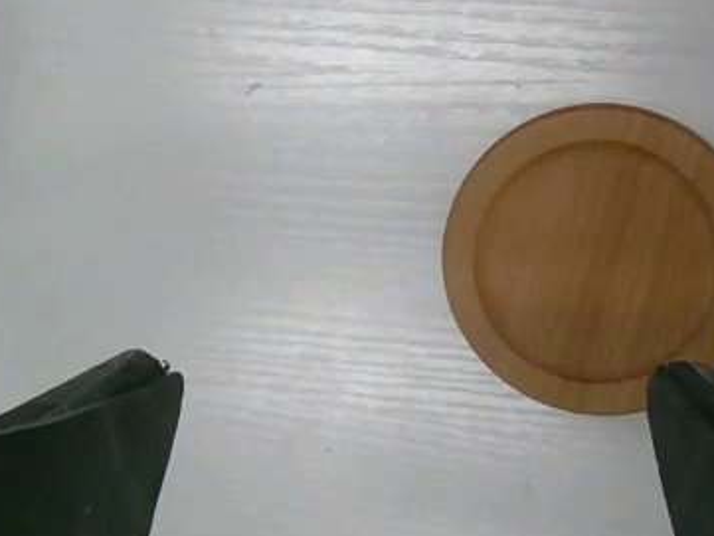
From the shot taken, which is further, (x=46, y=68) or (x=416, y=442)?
(x=46, y=68)

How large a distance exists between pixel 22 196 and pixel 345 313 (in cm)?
12.2

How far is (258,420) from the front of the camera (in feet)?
0.947

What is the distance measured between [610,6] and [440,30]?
0.161 feet

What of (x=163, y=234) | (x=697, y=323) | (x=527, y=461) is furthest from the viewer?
(x=163, y=234)

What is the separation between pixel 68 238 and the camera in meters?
0.301

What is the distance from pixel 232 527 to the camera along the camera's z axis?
0.981 ft

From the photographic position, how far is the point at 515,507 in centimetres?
26.5

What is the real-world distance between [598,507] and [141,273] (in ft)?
0.547

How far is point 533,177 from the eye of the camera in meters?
0.243

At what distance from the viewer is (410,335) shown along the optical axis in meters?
0.267

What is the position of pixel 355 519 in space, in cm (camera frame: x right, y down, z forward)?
(0.0, 8.3, 28.3)

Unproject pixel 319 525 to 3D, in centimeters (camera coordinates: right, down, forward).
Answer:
(-1.2, 8.6, 28.8)

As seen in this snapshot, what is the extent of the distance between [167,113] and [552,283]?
13.5cm

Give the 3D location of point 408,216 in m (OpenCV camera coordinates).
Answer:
(0.016, -0.016, 0.261)

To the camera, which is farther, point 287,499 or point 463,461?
point 287,499

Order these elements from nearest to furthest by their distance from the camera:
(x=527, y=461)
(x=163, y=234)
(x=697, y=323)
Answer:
(x=697, y=323) → (x=527, y=461) → (x=163, y=234)

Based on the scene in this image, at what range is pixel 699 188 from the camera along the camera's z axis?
227 mm

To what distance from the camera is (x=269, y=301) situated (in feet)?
0.919

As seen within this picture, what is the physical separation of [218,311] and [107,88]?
8.2cm

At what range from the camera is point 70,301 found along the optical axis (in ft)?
1.000

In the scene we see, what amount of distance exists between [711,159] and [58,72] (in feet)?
0.687
